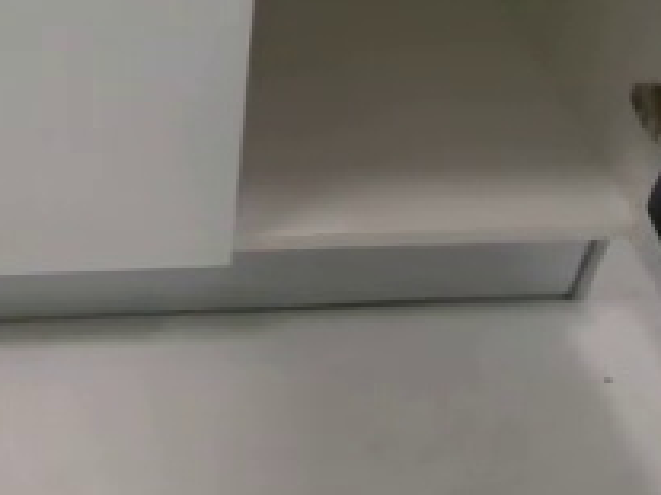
Prompt: What's the camera depth reading for the surface at (493, 352)?
1: 207.5cm 2: 48.8cm 3: 100.6cm 4: 23.7cm
Response: 3

Prompt: Relative to the camera, is the surface at (324, 467) farther off than the surface at (518, 330)?
1: Yes 2: No
Response: 2

Prompt: What's the distance from my viewpoint to the surface at (624, 336)?
1: 69.7cm 2: 234.4cm 3: 104.4cm 4: 156.4cm
Response: 3

Prompt: Calculate the distance from the surface at (356, 4) to the surface at (624, 336).
1: 44.1cm 2: 29.4cm
Response: 1

Prompt: What is the depth value of the surface at (426, 161)?
1: 48.4cm 2: 23.2cm 3: 101.0cm 4: 11.1cm
Response: 3

Prompt: Can you tell how far the surface at (356, 4) is from the camera?
1: 195.5cm 2: 115.0cm 3: 67.7cm 4: 39.8cm
Response: 2

